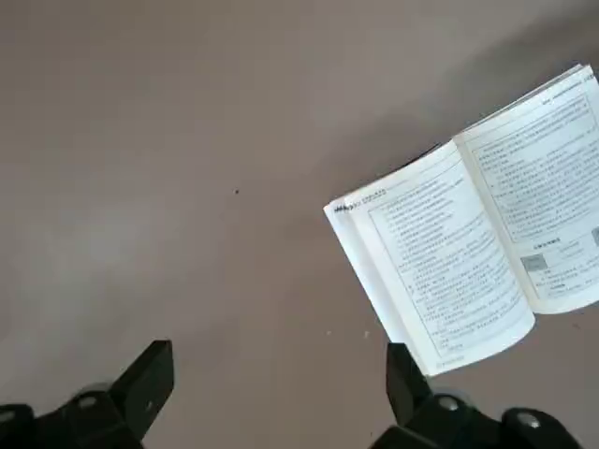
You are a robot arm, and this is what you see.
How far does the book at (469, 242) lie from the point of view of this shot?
39.1 cm.

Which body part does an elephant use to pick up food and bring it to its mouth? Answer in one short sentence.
An elephant uses its trunk.

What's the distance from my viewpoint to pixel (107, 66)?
36.9 cm.

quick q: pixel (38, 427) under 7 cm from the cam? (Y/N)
N.

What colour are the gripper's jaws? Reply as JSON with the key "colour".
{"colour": "black"}

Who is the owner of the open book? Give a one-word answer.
Unknown

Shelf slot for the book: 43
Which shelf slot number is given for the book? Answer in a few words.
Slot 43

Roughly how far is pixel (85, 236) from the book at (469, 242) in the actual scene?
41.4 cm.

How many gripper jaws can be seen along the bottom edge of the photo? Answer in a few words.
Two jaws

